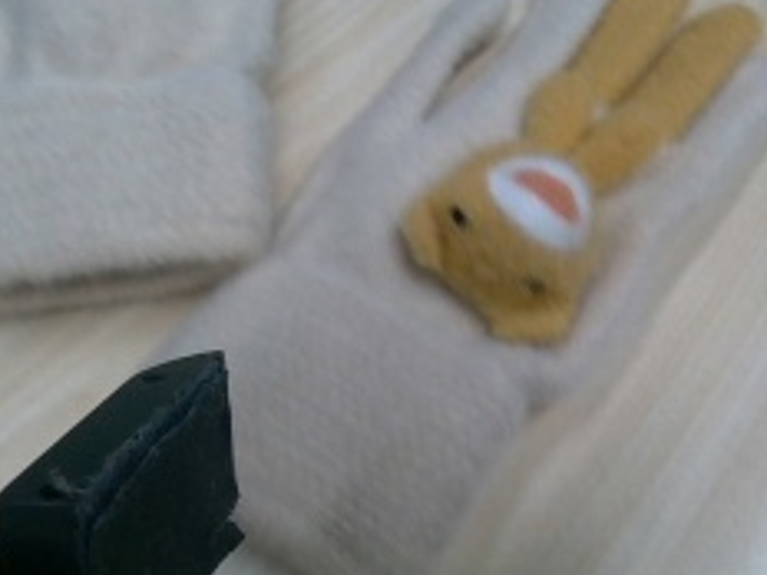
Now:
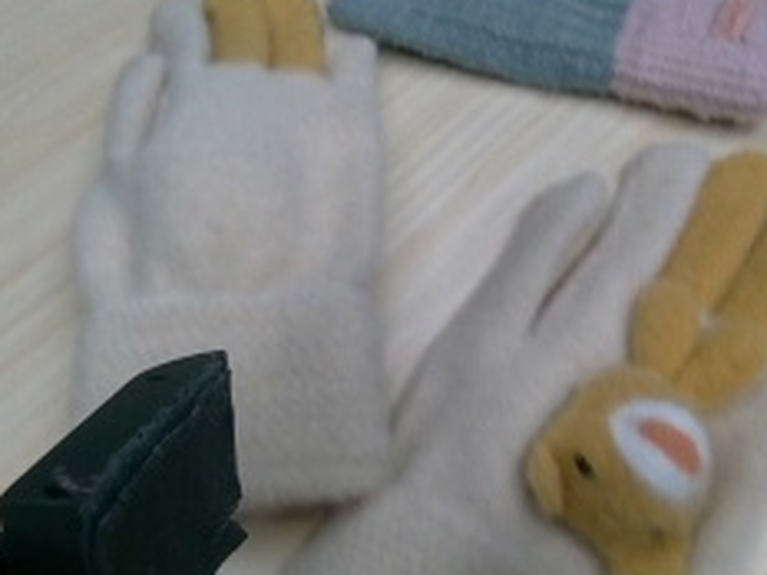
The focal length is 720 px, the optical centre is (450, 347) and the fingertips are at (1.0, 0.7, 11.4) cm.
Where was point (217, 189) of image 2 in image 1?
out of view
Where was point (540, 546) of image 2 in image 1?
[416, 301]
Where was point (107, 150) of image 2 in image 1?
out of view
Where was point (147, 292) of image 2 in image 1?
[24, 77]
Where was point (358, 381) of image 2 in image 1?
[237, 151]
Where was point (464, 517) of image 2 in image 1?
[340, 274]
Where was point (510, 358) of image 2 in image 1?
[399, 139]
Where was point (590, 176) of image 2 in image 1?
out of view
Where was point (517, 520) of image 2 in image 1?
[394, 278]
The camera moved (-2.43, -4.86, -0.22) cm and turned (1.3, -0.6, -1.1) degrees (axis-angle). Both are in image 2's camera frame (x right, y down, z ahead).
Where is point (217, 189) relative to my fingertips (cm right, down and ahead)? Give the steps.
In image 1: out of view, so can't triangulate
Estimated depth ≈ 18.2 cm
Right of the camera = (x − centre x) × depth / focal length = (217 − 450) × 18.2 / 720 = -5.9 cm
Down from the camera = (y − centre y) × depth / focal length = (189 − 347) × 18.2 / 720 = -4.0 cm
Offset = (right, down, depth) − fingertips = (-5.9, -4.0, 18.2) − (1.0, 0.7, 11.4) = (-6.9, -4.7, 6.8) cm
If I closed now, would that point be between the fingertips? no
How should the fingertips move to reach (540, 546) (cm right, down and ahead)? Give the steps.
In image 1: (416, 301)
Lens distortion: small
Corrected for the turn = (416, 301) rotated by (-1.3, 0.6, 1.1) degrees = (424, 317)
Disparity in y = 317 − 546 = -229 px
Pixels from centre = 317 − 347 = -30 px
Depth = (focal length × move down − pixels from centre × move ahead) / disparity = (720 × (-4.86) − (-30) × (-0.22)) / (-229) = (-3499.2 − 6.6) / (-229) = -3505.8 / (-229) = 15.3 cm
Right of the camera = (x − centre x) × depth / focal length = (540 − 450) × 15.3 / 720 = 1.9 cm
Down from the camera = (y − centre y) × depth / focal length = (546 − 347) × 15.3 / 720 = 4.2 cm
Offset = (right, down, depth) − fingertips = (1.9, 4.2, 15.3) − (1.0, 0.7, 11.4) = (0.9, 3.5, 3.9) cm
If I closed now, would that point be between the fingertips? no
